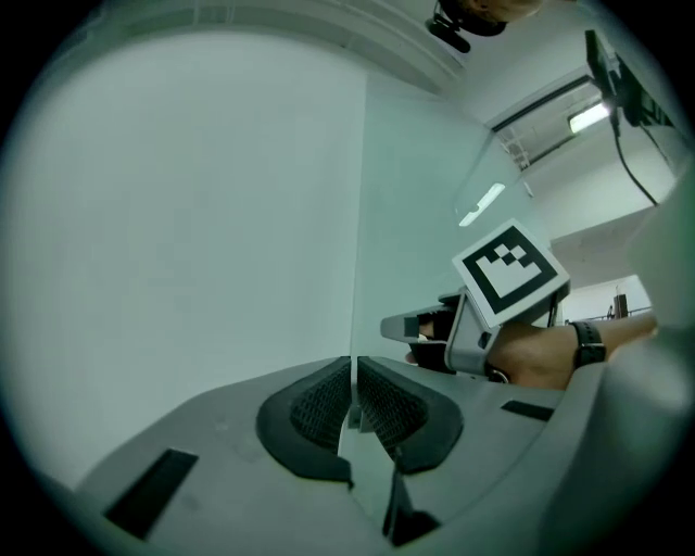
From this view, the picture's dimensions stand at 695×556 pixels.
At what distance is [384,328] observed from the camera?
203 millimetres

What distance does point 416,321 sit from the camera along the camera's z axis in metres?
0.17

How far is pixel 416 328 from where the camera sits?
0.549ft

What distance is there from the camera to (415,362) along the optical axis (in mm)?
187
